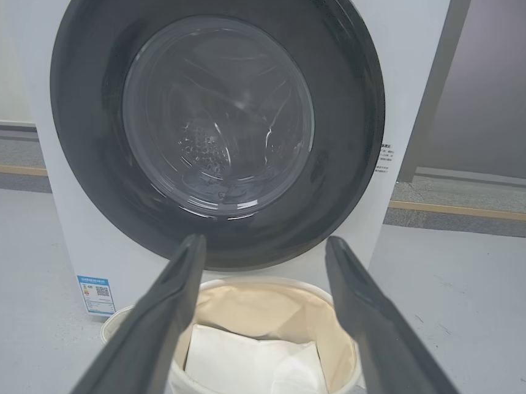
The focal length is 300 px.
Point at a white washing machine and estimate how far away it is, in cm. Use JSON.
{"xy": [226, 106], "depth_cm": 46.3}
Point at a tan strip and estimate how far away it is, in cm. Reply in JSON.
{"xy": [403, 205], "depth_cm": 124.2}
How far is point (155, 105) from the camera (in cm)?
47.4
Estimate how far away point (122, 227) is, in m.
0.511
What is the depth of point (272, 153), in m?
0.490
